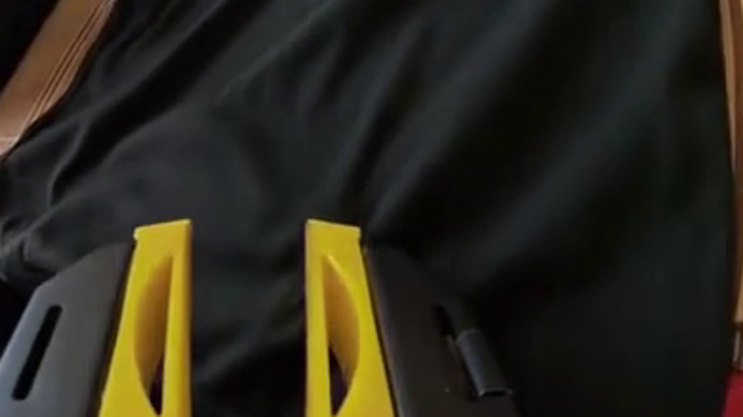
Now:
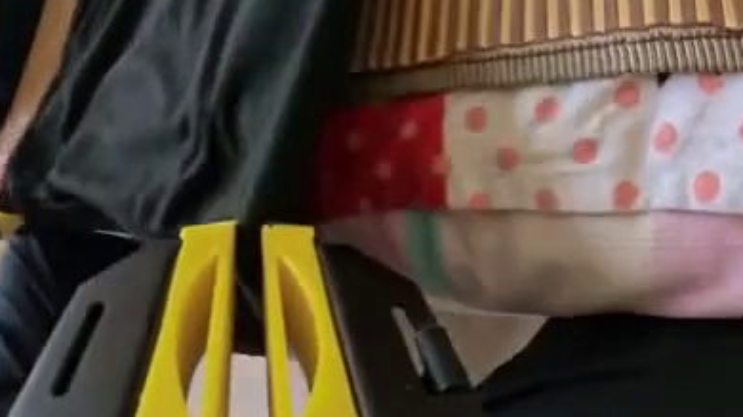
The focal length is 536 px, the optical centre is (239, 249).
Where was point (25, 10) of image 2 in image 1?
[37, 4]
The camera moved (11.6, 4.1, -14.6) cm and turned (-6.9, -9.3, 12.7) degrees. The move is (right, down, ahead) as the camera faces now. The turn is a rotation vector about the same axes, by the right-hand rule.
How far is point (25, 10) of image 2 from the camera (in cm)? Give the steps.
Same point in image 1: (37, 4)
Lens distortion: too large to triangulate
Depth by eye ~ 85.5 cm
